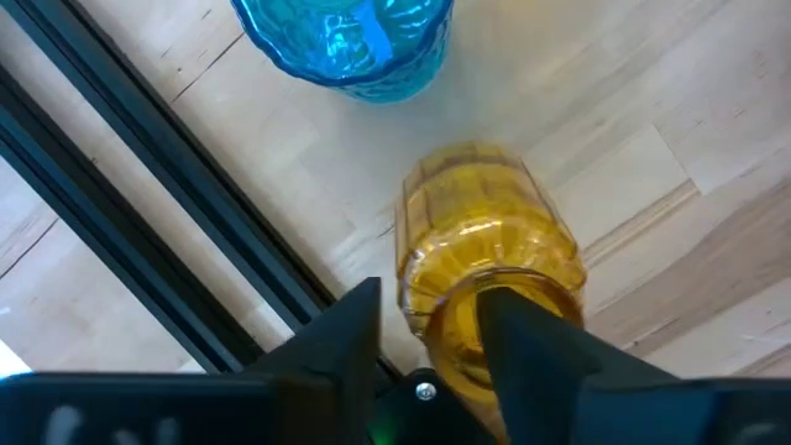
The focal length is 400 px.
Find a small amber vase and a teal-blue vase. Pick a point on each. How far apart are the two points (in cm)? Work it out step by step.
Small amber vase: pixel (485, 239), depth ≈ 10.5 cm
Teal-blue vase: pixel (361, 47), depth ≈ 10.3 cm
Difference in the image plane ≈ 5.9 cm
Depth difference = 10.5 - 10.3 = 0.2 cm
Distance = √(difference in the image plane² + depth difference²) = √(5.9² + 0.2²) = 5.9 cm
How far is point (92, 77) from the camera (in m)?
0.180
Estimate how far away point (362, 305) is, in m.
0.084
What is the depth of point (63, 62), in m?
0.177
